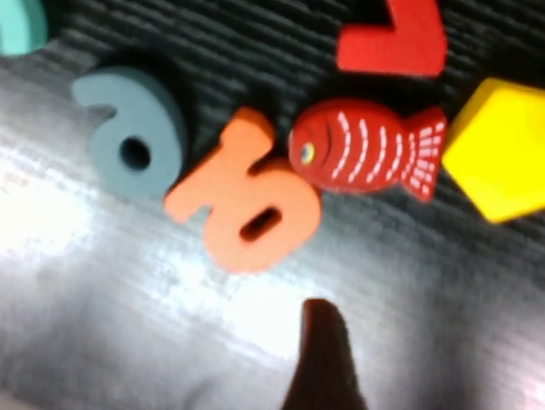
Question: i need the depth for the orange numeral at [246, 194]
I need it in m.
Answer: 0.173 metres

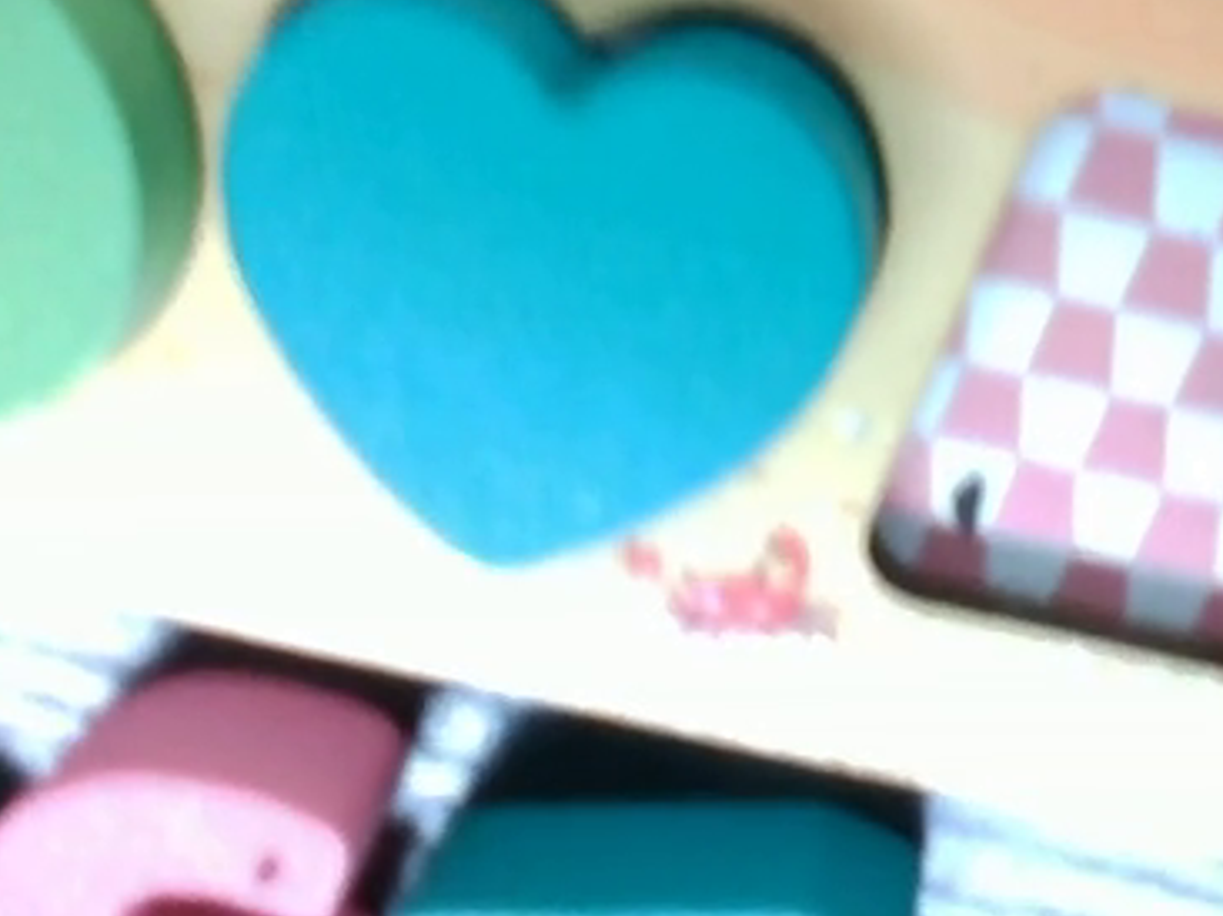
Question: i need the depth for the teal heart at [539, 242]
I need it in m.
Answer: 0.103 metres

